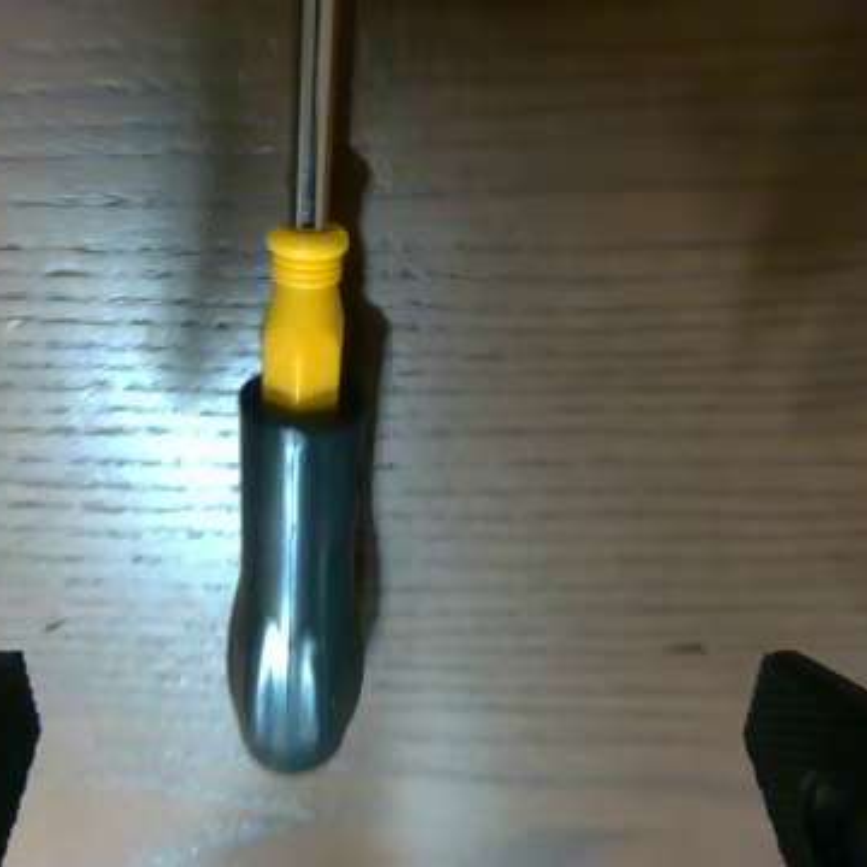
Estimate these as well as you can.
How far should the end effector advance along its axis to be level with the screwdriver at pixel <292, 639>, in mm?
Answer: About 28 mm
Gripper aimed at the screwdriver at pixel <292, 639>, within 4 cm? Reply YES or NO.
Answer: YES
